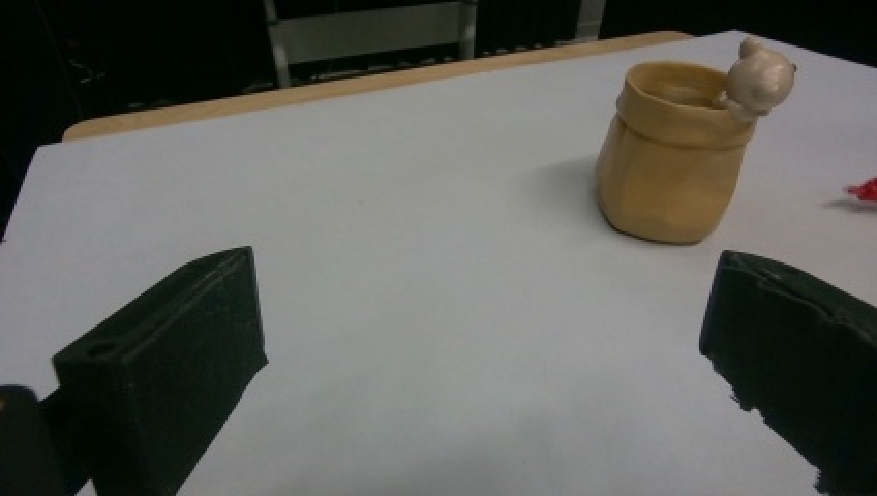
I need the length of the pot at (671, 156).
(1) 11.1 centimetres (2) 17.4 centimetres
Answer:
(1)
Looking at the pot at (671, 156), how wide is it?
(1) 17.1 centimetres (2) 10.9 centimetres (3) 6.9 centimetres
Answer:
(3)
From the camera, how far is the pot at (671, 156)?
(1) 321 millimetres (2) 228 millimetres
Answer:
(2)
